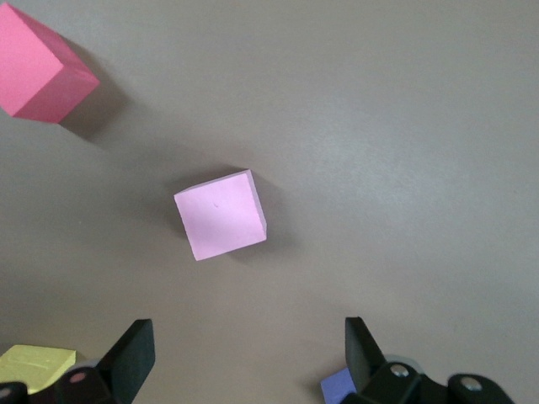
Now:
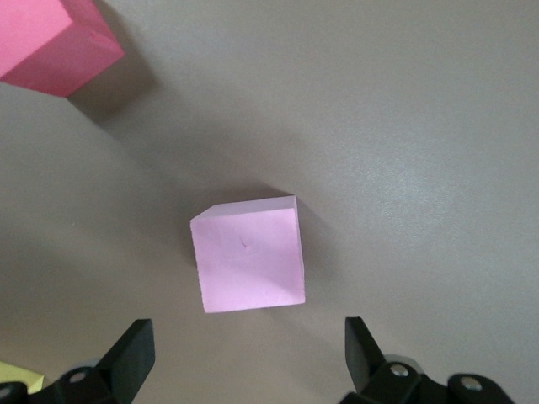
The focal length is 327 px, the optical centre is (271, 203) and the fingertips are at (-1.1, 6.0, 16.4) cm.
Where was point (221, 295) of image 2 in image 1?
[206, 244]
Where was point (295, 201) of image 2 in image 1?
[249, 172]
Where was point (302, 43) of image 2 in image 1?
[234, 54]
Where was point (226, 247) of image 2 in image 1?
[203, 210]
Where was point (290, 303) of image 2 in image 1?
[255, 242]
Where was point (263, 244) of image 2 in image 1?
[229, 203]
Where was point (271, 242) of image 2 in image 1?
[235, 200]
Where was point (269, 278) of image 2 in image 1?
[238, 226]
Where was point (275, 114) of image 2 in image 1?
[224, 110]
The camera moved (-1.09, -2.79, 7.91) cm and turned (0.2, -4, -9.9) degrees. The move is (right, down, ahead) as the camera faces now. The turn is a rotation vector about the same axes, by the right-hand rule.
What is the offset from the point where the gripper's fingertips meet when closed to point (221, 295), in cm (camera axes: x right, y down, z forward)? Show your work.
Same point in image 1: (206, 244)
Lens distortion: small
With the camera's turn undone = (206, 244) rotated by (-0.2, 4, 9.9) degrees = (223, 235)
Shift in y = 235 - 295 = -60 px
Pixels from centre = 235 - 203 = 32 px
Depth = (focal length * move down - pixels from centre * move ahead) / shift = (327 * (-2.79) - 32 * 7.91) / (-60) = (-912.33 - 253.12) / (-60) = -1165.45 / (-60) = 19.4 cm
Right of the camera = (x - centre x) * depth / focal length = (221 - 271) * 19.4 / 327 = -3.0 cm
Down from the camera = (y - centre y) * depth / focal length = (295 - 203) * 19.4 / 327 = 5.5 cm
Offset = (right, down, depth) - fingertips = (-3.0, 5.5, 19.4) - (-1.1, 6.0, 16.4) = (-1.9, -0.5, 3.0) cm
Is that point where the fingertips would close? no
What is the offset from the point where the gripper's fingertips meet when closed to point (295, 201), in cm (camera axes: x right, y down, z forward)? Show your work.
Same point in image 1: (249, 172)
Lens distortion: small
With the camera's turn undone = (249, 172) rotated by (-0.2, 4, 9.9) degrees = (277, 172)
Shift in y = 172 - 201 = -29 px
Pixels from centre = 172 - 203 = -31 px
Depth = (focal length * move down - pixels from centre * move ahead) / shift = (327 * (-2.79) - (-31) * 7.91) / (-29) = (-912.33 - (-245.21)) / (-29) = -667.12 / (-29) = 23.0 cm
Right of the camera = (x - centre x) * depth / focal length = (295 - 271) * 23.0 / 327 = 1.7 cm
Down from the camera = (y - centre y) * depth / focal length = (201 - 203) * 23.0 / 327 = -0.1 cm
Offset = (right, down, depth) - fingertips = (1.7, -0.1, 23.0) - (-1.1, 6.0, 16.4) = (2.8, -6.1, 6.6) cm
Is that point where the fingertips would close? no
